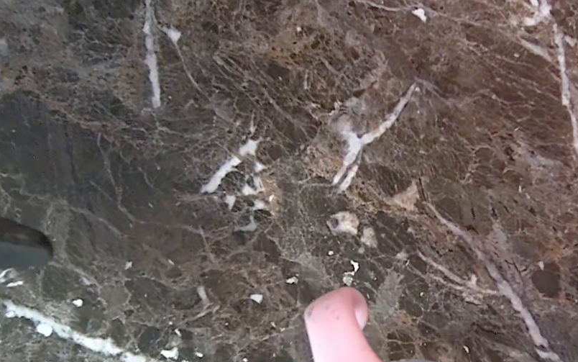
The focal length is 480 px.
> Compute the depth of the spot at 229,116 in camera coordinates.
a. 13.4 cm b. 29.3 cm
b. 29.3 cm
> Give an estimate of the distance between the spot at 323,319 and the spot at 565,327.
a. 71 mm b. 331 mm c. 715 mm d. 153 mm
d. 153 mm
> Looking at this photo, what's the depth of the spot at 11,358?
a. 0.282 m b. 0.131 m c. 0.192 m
a. 0.282 m
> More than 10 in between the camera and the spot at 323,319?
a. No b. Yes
a. No
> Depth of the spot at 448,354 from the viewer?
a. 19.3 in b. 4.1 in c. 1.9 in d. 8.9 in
d. 8.9 in
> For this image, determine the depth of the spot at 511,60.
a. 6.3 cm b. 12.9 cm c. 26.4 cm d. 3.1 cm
c. 26.4 cm
